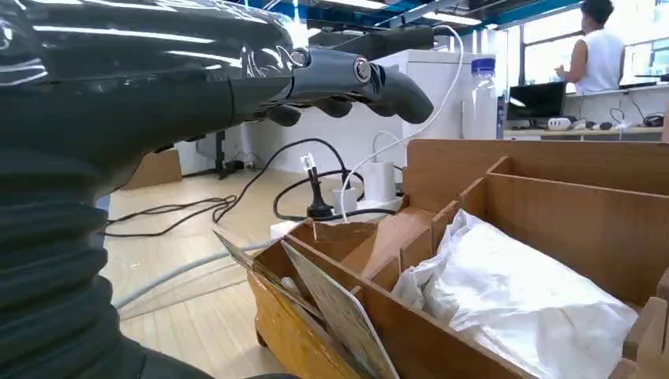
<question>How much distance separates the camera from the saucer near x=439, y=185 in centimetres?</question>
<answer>not found</answer>
